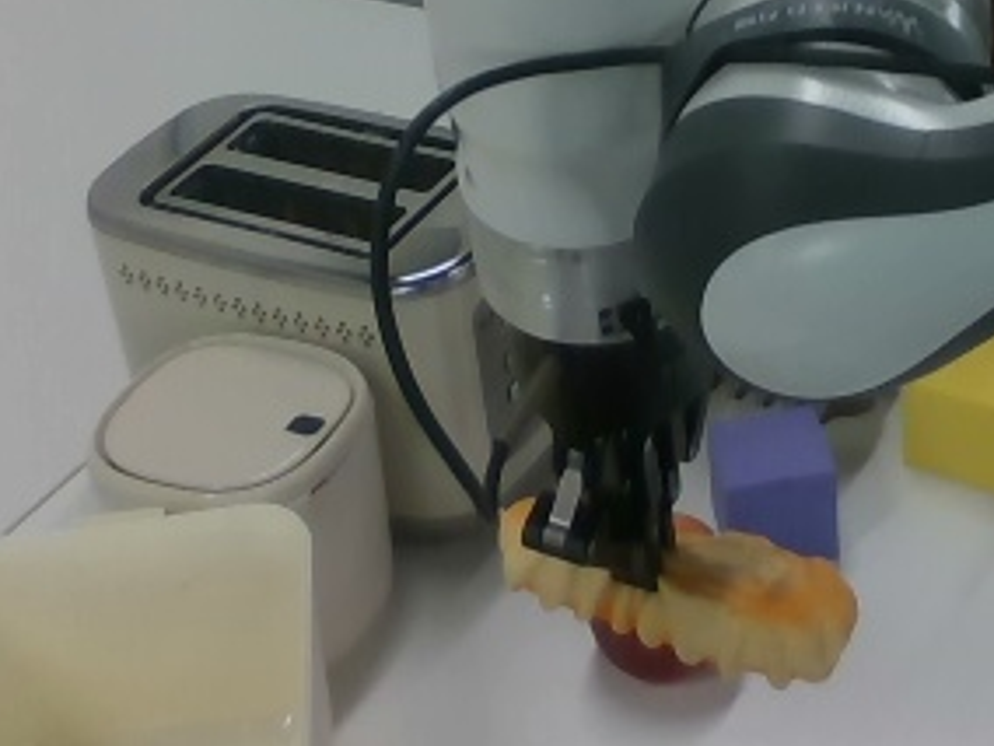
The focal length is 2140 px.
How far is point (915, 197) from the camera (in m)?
0.565
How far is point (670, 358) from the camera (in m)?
0.756
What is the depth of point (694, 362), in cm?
77.0
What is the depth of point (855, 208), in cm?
56.7
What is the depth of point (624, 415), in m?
0.765
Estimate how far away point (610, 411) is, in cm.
76.4
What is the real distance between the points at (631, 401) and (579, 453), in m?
0.037
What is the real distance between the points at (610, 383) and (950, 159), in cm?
22.4
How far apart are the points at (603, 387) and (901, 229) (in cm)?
21.2
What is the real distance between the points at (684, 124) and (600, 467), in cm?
21.0
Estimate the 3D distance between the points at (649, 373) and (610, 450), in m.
0.048
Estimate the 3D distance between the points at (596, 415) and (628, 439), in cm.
3.9
